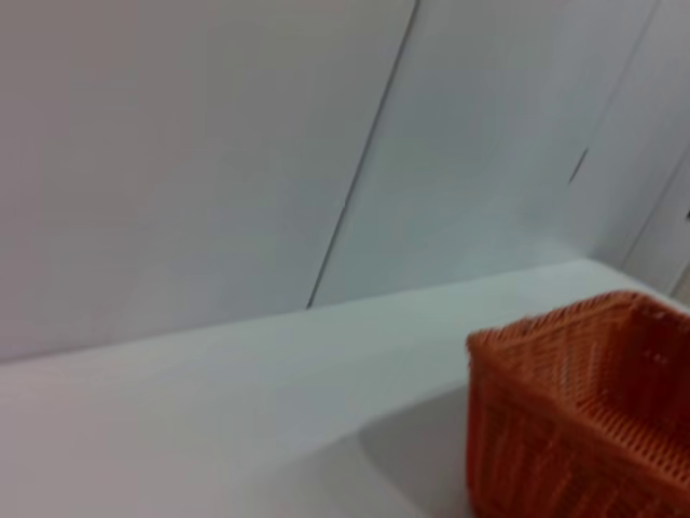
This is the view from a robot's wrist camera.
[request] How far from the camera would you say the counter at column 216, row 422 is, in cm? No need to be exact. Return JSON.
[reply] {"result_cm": 39}
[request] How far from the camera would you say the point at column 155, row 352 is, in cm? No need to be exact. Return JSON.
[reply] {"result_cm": 43}
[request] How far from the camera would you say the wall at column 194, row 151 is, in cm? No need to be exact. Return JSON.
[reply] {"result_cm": 38}
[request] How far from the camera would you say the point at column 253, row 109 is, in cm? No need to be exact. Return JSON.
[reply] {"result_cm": 39}
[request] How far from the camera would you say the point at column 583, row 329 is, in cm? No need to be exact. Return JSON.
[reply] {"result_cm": 49}
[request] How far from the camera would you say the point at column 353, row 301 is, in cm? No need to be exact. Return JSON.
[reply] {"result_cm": 58}
